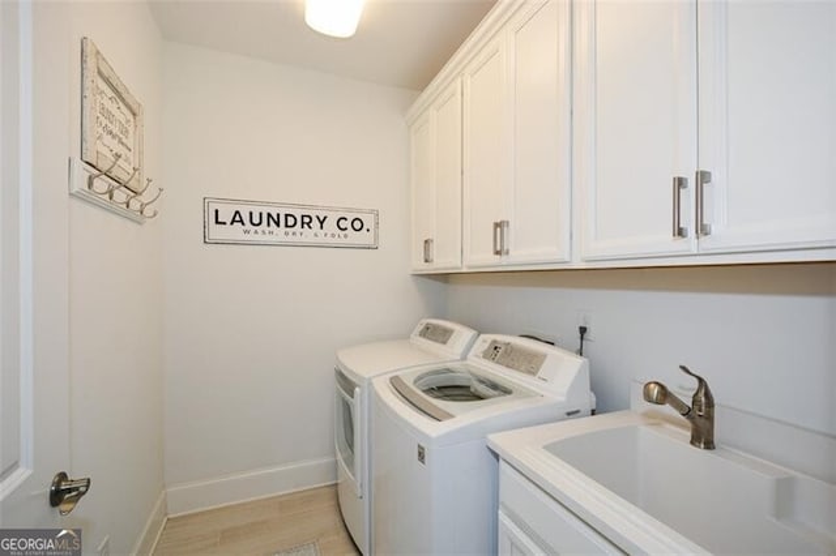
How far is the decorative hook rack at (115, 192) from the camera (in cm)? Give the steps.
Endpoints: (68, 178), (158, 205)
Actual span ≈ 32.0 cm
Span in pixels = √((158 − 68)² + (205 − 178)²) = 94 px
Focal length ≈ 360 px
Distance from the camera = focal length × actual span / span in pixels = 360 × 32.0 / 94 = 122.6 cm
